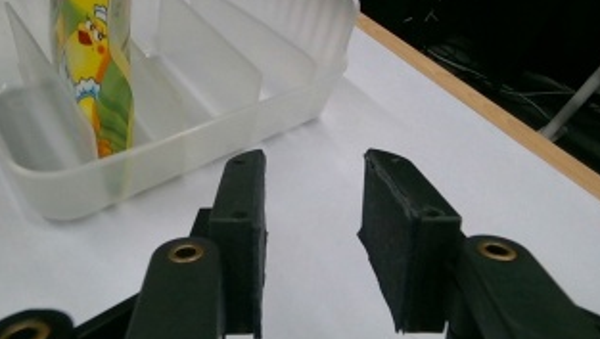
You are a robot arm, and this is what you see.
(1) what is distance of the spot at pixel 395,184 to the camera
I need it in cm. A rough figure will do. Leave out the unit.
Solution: 9
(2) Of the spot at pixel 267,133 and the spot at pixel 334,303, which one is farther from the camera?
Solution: spot at pixel 267,133
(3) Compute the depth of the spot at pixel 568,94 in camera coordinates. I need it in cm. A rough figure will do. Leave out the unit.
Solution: 167
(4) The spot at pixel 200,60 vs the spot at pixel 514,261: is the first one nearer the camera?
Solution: No
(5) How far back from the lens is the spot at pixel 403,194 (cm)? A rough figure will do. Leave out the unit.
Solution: 8
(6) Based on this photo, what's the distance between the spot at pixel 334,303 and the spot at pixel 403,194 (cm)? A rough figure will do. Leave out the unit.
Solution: 17
